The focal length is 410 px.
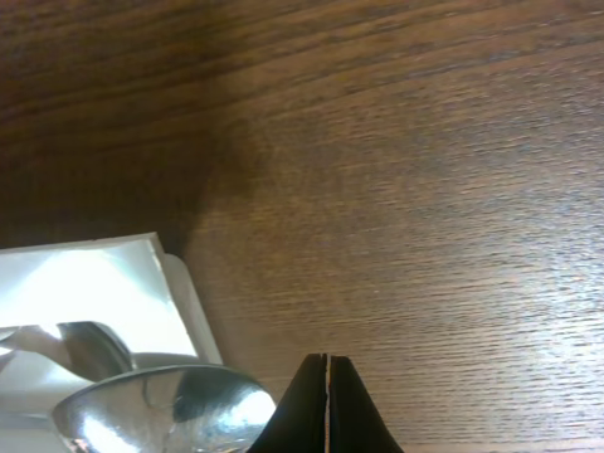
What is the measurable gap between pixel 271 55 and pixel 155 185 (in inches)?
2.21

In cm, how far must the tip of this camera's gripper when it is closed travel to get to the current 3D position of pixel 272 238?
5.3

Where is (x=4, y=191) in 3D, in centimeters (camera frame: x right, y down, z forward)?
(-10.3, -1.2, 14.6)

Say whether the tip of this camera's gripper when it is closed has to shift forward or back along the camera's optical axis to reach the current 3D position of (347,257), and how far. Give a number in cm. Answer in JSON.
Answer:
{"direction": "forward", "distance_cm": 3.9}

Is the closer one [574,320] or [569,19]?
[569,19]

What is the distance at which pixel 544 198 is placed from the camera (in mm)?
114

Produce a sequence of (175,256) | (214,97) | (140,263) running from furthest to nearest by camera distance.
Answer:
(175,256) → (214,97) → (140,263)

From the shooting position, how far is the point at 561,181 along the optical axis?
112 mm

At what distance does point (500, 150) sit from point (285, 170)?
0.204ft

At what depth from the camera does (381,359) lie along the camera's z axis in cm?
15.0

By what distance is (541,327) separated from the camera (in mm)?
133

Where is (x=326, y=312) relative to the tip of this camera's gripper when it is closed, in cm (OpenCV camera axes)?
(0.4, -0.4, 5.0)

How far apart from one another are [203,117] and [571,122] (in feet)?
0.338

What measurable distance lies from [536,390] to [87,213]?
172 mm

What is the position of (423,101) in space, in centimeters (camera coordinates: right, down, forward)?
(3.3, -3.4, 10.9)

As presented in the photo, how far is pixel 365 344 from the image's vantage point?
0.148 m

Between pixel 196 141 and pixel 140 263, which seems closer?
pixel 140 263

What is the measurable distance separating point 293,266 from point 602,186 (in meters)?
0.096

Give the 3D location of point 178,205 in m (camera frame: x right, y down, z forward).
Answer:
(-0.040, -0.007, 0.136)

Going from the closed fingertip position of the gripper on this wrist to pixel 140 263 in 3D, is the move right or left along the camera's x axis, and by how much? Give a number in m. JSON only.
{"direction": "left", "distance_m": 0.039}

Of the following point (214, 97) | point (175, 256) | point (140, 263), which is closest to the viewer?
point (140, 263)

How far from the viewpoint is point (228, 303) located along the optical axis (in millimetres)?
151

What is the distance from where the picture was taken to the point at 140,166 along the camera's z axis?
0.133 meters

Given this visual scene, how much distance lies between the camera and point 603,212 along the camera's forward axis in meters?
0.113

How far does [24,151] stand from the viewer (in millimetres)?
138

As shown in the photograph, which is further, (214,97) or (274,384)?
(274,384)

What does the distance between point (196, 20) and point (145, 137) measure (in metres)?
0.039
